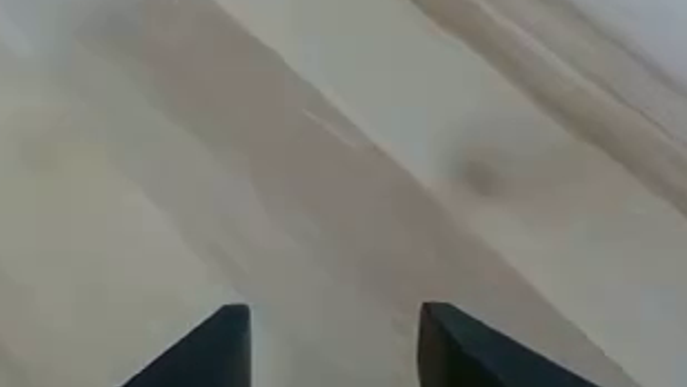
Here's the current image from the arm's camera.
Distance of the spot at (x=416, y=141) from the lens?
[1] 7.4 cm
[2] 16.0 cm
[2]

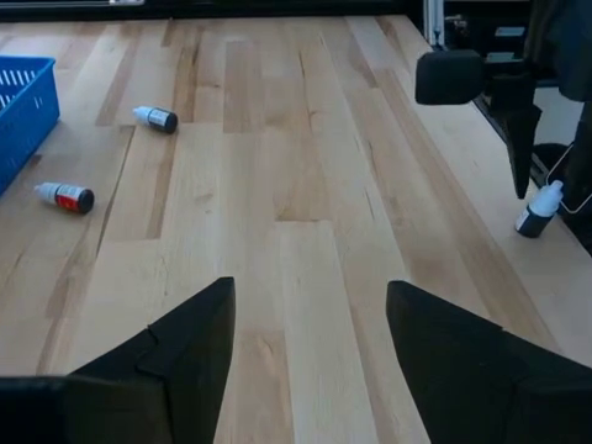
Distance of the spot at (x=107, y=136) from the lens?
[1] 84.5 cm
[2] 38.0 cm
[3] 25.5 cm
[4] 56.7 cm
[2]

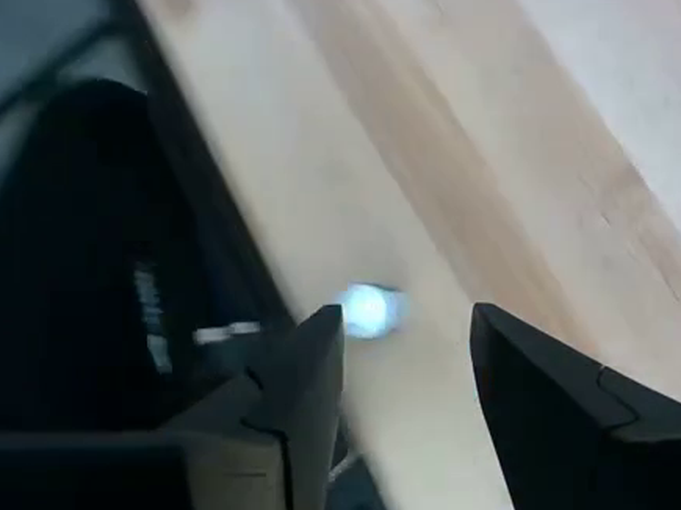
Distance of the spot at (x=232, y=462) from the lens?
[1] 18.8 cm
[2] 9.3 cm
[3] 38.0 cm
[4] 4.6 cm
[4]

